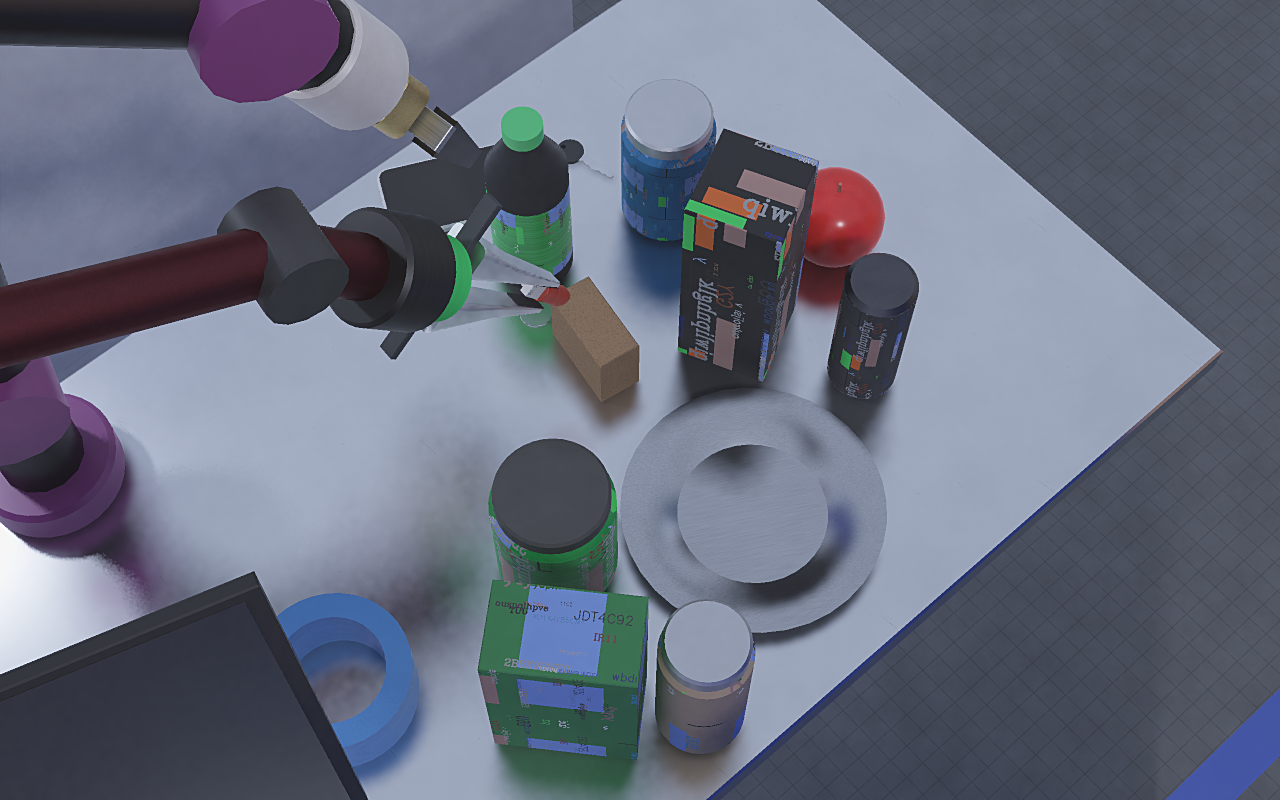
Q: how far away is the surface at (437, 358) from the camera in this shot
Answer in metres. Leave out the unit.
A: 1.40
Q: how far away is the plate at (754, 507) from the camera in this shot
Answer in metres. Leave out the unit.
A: 1.34
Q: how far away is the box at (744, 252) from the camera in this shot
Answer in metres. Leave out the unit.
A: 1.24
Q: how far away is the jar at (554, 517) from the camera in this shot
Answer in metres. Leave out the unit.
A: 1.20
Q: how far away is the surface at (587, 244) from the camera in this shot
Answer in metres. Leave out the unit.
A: 1.44
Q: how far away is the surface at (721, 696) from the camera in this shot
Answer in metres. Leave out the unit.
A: 1.14
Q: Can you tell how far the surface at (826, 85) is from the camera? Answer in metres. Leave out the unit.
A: 1.52
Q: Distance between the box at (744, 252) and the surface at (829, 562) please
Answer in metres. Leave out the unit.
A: 0.24
